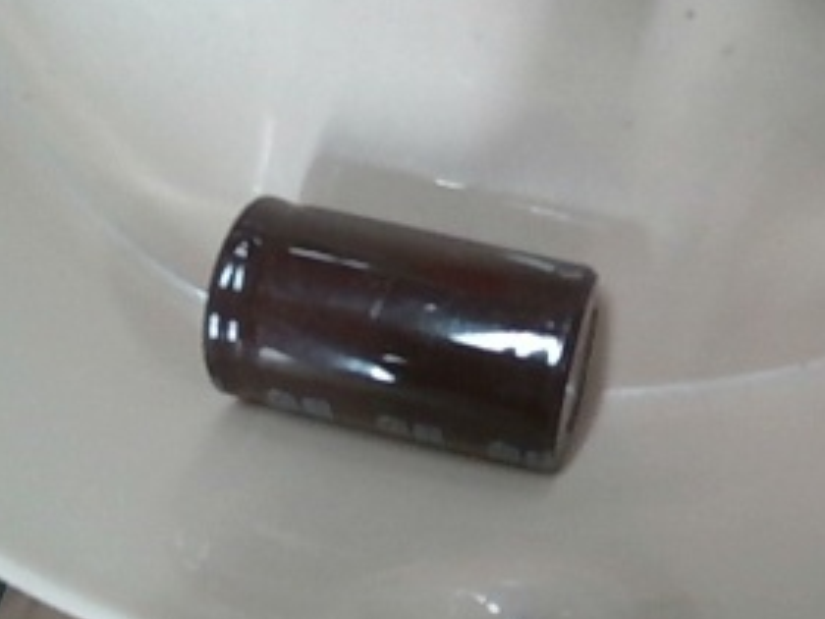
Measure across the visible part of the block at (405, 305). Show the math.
Real size ≈ 3.1 cm
Edges: (376, 433), (422, 232)
Apparent size = √((422 - 376)² + (433 - 232)²) = 206 px
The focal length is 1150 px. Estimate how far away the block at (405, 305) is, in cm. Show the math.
Depth = focal length × real size / apparent size = 1150 × 3.1 / 206 = 17.3 cm
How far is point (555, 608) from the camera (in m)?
0.151
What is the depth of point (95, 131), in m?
0.182
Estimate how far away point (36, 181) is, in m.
0.177
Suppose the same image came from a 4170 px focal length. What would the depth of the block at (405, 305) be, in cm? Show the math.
Depth = focal length × real size / apparent size = 4170 × 3.1 / 206 = 62.8 cm
